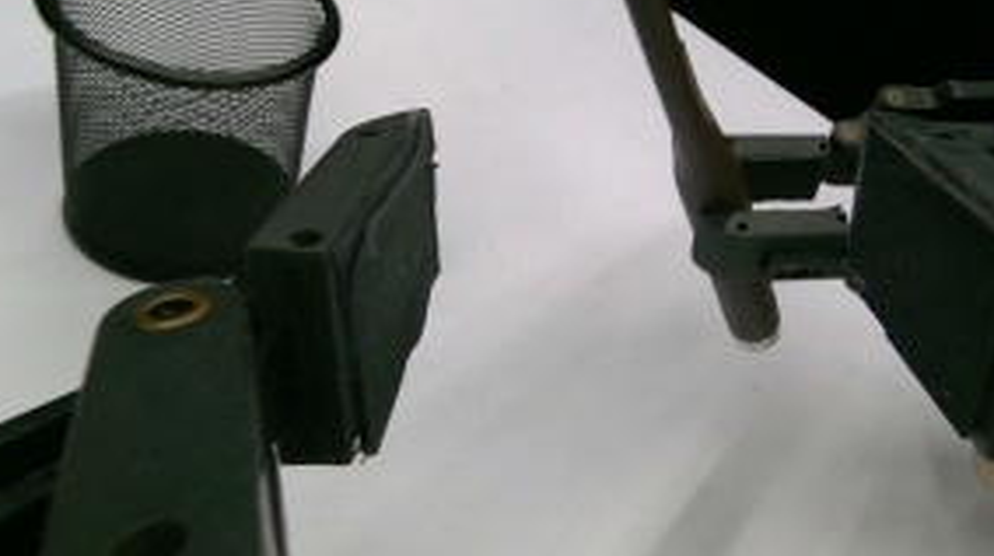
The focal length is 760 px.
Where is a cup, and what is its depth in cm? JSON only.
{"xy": [194, 22], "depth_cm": 29.5}
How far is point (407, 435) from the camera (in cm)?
26.8
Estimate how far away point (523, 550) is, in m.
0.252
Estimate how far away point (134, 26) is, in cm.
28.1
